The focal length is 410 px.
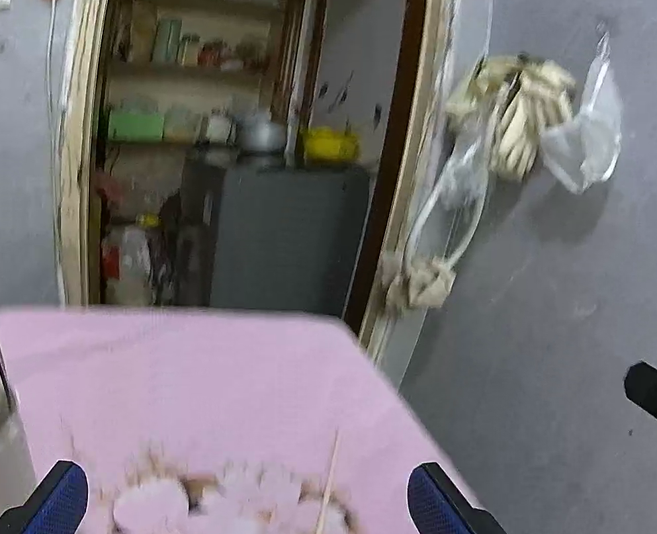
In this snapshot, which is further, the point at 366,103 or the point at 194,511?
the point at 366,103

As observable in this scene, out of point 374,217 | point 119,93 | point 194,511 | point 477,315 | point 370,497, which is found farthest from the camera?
point 119,93

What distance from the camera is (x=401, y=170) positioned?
3.078 ft

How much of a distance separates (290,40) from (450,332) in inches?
62.94

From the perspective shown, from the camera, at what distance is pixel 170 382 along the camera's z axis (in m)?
0.35

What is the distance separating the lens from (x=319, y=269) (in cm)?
134.9

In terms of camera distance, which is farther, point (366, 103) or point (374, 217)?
point (366, 103)

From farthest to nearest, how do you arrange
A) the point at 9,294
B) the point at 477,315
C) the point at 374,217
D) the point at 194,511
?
the point at 374,217 → the point at 477,315 → the point at 9,294 → the point at 194,511

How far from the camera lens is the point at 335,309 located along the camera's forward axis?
1.45 metres

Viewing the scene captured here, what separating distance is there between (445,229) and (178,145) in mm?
1484

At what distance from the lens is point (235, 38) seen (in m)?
1.84

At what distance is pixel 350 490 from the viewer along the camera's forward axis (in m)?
0.29

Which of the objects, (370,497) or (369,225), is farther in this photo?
(369,225)

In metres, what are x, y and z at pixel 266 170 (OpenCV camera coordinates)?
(-0.167, -0.279, 1.136)

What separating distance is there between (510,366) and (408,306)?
0.855 feet

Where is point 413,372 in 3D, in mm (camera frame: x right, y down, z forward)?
(237, 276, 1067)

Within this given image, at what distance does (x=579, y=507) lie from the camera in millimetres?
559

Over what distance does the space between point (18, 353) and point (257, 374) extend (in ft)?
0.83

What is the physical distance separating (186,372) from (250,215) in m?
0.83

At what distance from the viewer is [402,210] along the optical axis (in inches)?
37.53

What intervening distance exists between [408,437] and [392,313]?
594 millimetres

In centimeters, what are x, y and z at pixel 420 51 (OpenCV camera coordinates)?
(23.7, -51.9, 86.1)

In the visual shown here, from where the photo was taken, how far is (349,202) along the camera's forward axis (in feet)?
4.31
